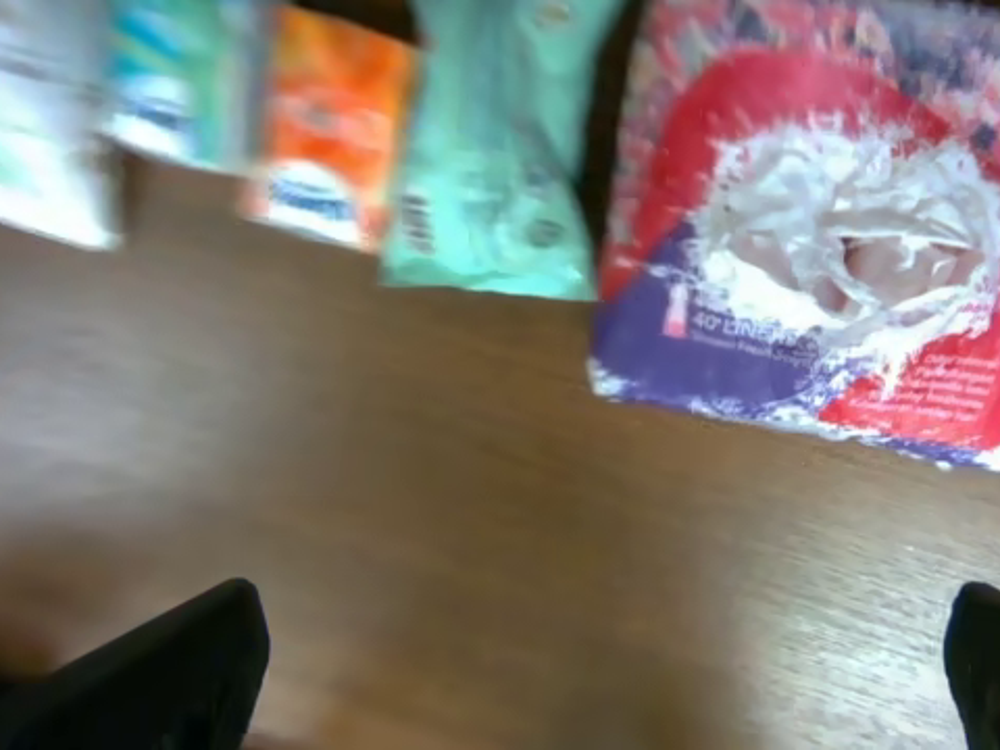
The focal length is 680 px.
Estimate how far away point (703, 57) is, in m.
0.181
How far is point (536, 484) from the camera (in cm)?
28.4
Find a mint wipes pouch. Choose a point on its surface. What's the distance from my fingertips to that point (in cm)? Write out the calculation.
Where the fingertips would meet: at (594, 620), depth ≈ 9.5 cm
Mint wipes pouch: at (488, 236), depth ≈ 22.2 cm
Ahead = object depth - fingertip depth = 22.2 - 9.5 = 12.7 cm
Right of the fingertips ≈ -3.5 cm
Down from the fingertips ≈ -7.9 cm
Distance = √(ahead² + right² + down²) = √(12.7² + (-3.5)² + (-7.9)²) = 15.4 cm
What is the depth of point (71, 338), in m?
0.302
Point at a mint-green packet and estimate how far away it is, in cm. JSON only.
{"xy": [188, 65], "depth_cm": 23.1}
